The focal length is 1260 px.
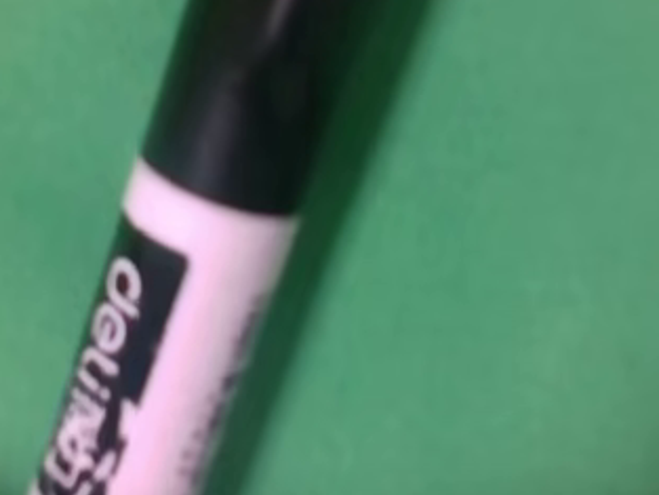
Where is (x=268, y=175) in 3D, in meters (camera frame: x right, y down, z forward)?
(-0.005, -0.006, 0.098)

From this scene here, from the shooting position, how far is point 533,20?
0.360 feet

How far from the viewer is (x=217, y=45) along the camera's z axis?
95mm

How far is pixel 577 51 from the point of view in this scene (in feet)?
0.363

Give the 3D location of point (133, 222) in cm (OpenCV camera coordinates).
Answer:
(-1.6, -0.2, 10.1)

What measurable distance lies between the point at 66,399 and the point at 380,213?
0.032m

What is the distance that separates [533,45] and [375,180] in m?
0.018

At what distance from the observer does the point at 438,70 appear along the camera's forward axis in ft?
0.364

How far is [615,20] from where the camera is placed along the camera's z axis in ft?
0.361

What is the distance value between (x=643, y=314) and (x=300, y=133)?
0.040 m

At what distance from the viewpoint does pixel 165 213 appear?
0.099 meters

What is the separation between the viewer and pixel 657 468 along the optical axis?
0.124 m

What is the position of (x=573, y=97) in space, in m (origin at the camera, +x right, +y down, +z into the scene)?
(0.021, -0.013, 0.112)

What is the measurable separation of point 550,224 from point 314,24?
0.033 meters

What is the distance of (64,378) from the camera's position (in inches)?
4.67

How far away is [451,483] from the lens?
12.4 cm

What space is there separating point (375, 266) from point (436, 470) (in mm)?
22
